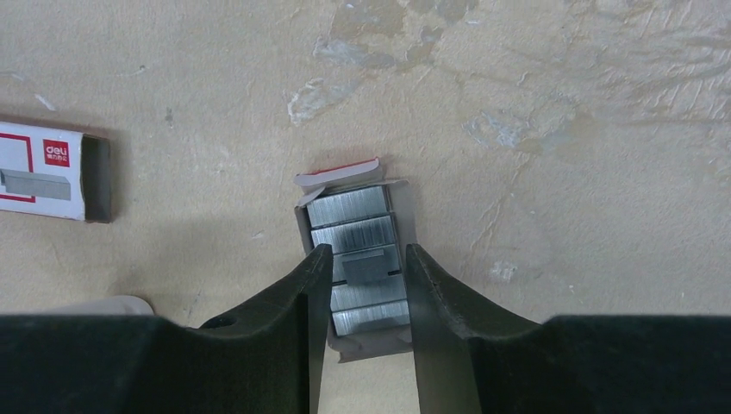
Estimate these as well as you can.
[request] I need the actual distance from the red box sleeve at (46, 168) to the staples at (349, 210), not the on-screen one. Give it in metres.
[reply] 0.123
[request] width of the staples at (349, 210)? Give it in metres.
[reply] 0.013
[request] What is the true length of the staples at (349, 210), not its size in pixels? Give it in metres.
[reply] 0.034
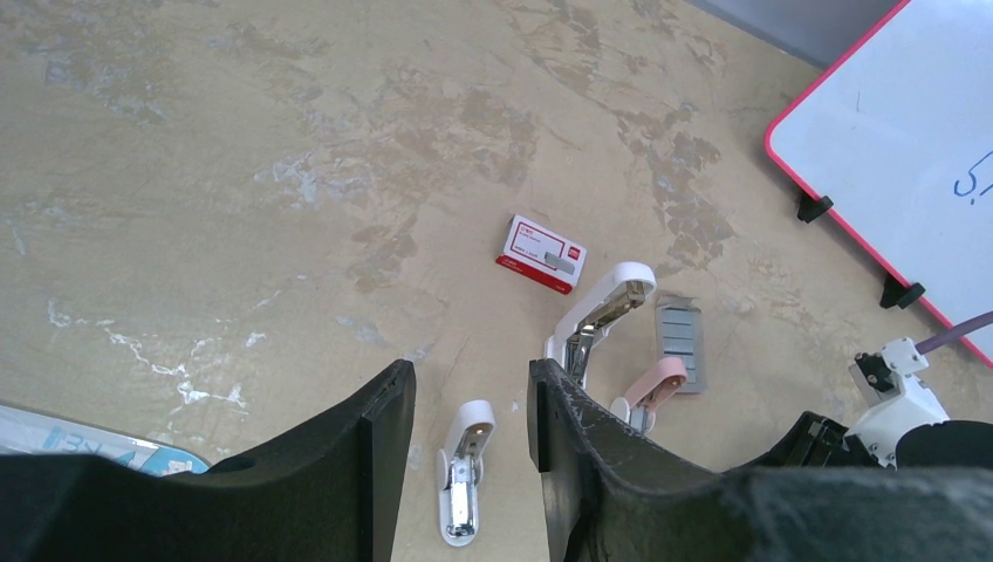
[request] I need the actual distance from the grey tray at (682, 342) to the red box at (541, 252), not the on-screen one. Give it in metres.
[reply] 0.156
[request] width of the red box at (541, 252)? Give it in metres.
[reply] 0.041
[request] What is the true length of the red box at (541, 252), not its size in pixels? Give it in metres.
[reply] 0.068
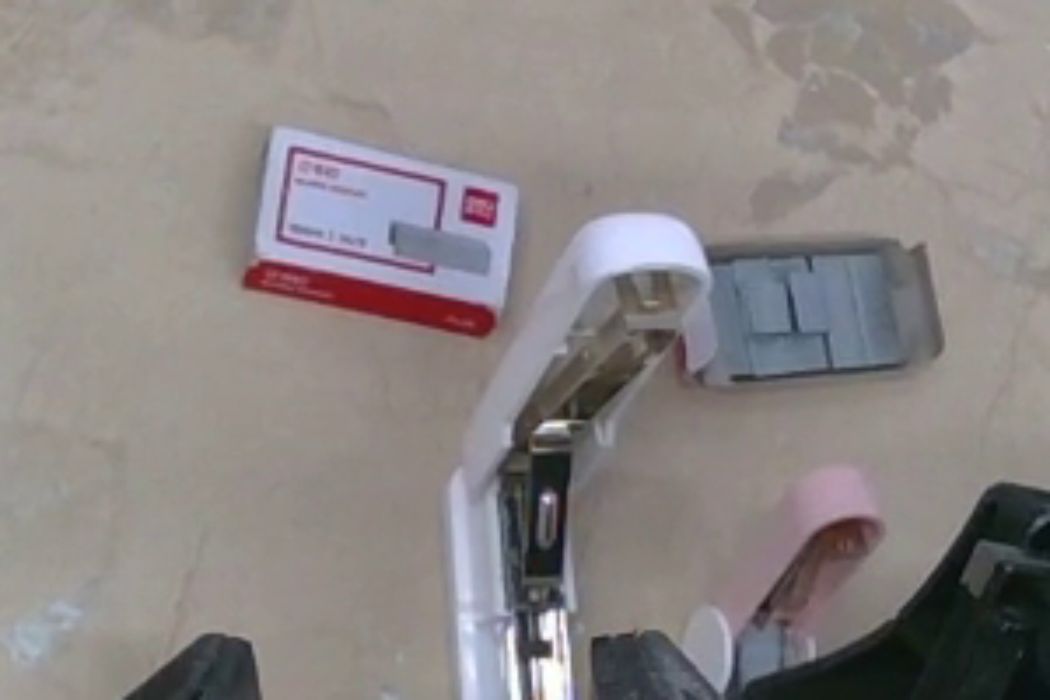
[request] I need the actual distance from the white label at (383, 225) to the white stapler at (547, 537), not the on-screen one. Give it in metres.
[reply] 0.093
[request] width of the white label at (383, 225)? Give it in metres.
[reply] 0.043
[request] What is the true length of the white label at (383, 225), not its size in pixels? Give it in metres.
[reply] 0.068
